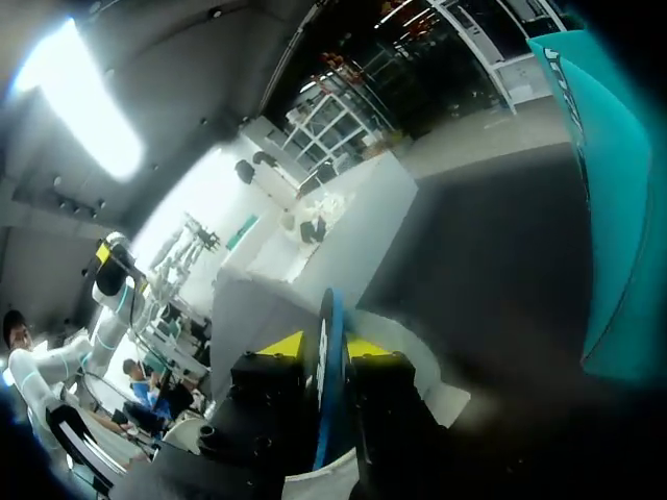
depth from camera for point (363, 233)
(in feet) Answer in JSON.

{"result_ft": 1.0}

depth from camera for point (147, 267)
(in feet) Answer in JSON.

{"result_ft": 3.6}

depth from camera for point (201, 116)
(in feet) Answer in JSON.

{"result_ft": 10.9}

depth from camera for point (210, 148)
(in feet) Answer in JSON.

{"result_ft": 12.7}

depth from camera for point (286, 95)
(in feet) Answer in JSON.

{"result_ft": 13.2}

